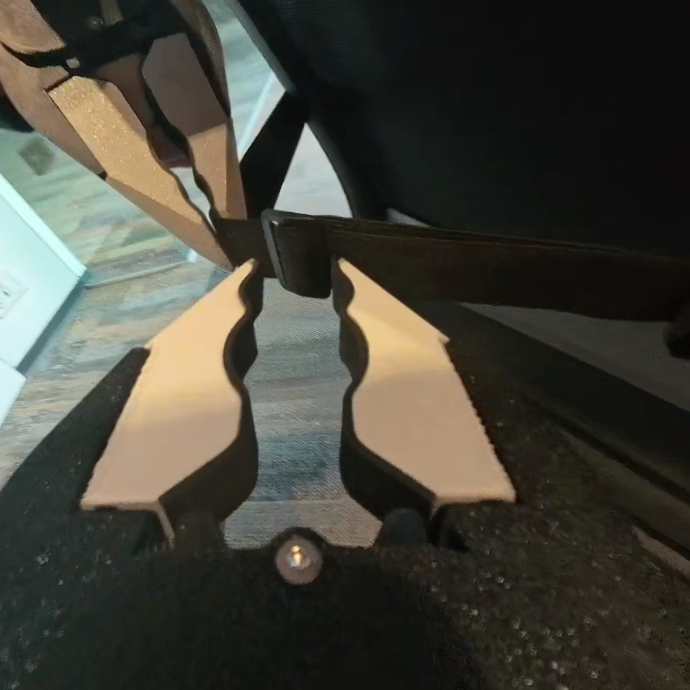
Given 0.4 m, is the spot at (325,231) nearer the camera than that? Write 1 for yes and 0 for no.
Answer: 1
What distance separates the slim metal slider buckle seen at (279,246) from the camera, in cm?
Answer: 15.1 cm.
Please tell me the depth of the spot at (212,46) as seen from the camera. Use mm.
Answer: 156 mm.
